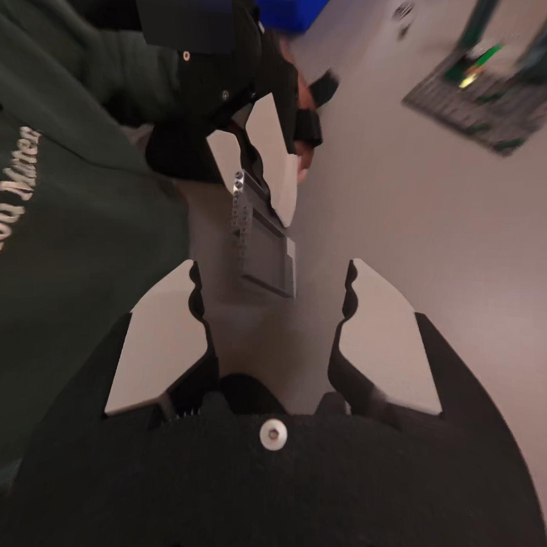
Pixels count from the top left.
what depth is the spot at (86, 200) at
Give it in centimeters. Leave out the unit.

21.7

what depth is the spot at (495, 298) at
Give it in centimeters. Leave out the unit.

20.3

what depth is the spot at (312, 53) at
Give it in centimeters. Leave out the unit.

32.6

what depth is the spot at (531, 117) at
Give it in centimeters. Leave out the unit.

22.3

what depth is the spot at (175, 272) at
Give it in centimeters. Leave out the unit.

11.0

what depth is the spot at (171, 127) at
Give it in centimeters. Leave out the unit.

34.3

